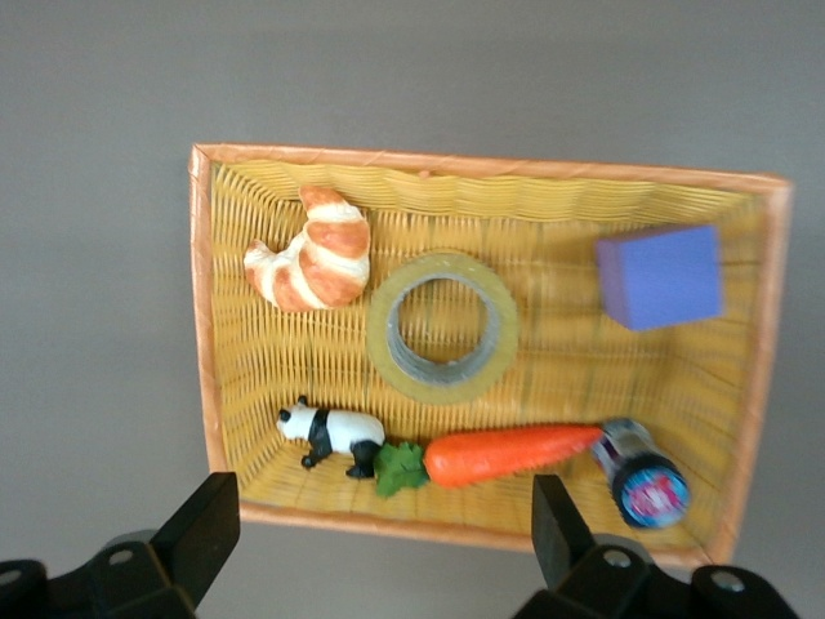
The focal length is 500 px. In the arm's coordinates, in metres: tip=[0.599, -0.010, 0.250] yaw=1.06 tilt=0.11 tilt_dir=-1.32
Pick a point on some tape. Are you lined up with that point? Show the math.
Tape: at (428, 381)
Going straight down, the gripper lands at: (429, 339)
Gap right in the picture ≈ 0.002 m
Gap up in the picture ≈ -0.022 m
Picture right, in the arm's axes = (cos(yaw), sin(yaw)) = (cos(1.06), sin(1.06)) = (0.489, 0.872)
Picture up, in the arm's axes = (-sin(yaw), cos(yaw)) = (-0.872, 0.489)
Move = gap right · picture right + gap up · picture up = 0.002 · (0.489, 0.872) + (-0.022) · (-0.872, 0.489) = (0.020, -0.009) m
New position = tip + move = (0.599, -0.010) + (0.020, -0.009) = (0.619, -0.019) m
Length of the move = √(0.020² + (-0.009)²) = 0.022 m
Lined up (within 0.02 m)? 0.022 ≥ 0.02, so no
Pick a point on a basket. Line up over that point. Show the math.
Basket: at (529, 218)
Going straight down, the gripper lands at: (429, 339)
Gap right in the picture ≈ 0.079 m
Gap up in the picture ≈ 0.096 m
Picture right, in the arm's axes = (cos(yaw), sin(yaw)) = (cos(1.06), sin(1.06)) = (0.489, 0.872)
Picture up, in the arm's axes = (-sin(yaw), cos(yaw)) = (-0.872, 0.489)
Move = gap right · picture right + gap up · picture up = 0.079 · (0.489, 0.872) + 0.096 · (-0.872, 0.489) = (-0.045, 0.116) m
New position = tip + move = (0.599, -0.010) + (-0.045, 0.116) = (0.554, 0.106) m
Length of the move = √((-0.045)² + 0.116²) = 0.124 m
Already lined up (within 0.02 m)? 0.124 ≥ 0.02, so no
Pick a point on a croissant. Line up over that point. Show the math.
Croissant: at (322, 271)
Going straight down, the gripper lands at: (429, 339)
Gap right in the picture ≈ -0.071 m
Gap up in the picture ≈ 0.062 m
Picture right, in the arm's axes = (cos(yaw), sin(yaw)) = (cos(1.06), sin(1.06)) = (0.489, 0.872)
Picture up, in the arm's axes = (-sin(yaw), cos(yaw)) = (-0.872, 0.489)
Move = gap right · picture right + gap up · picture up = -0.071 · (0.489, 0.872) + 0.062 · (-0.872, 0.489) = (-0.089, -0.032) m
New position = tip + move = (0.599, -0.010) + (-0.089, -0.032) = (0.510, -0.042) m
Length of the move = √((-0.089)² + (-0.032)²) = 0.095 m
Already lined up (within 0.02 m)? 0.095 ≥ 0.02, so no
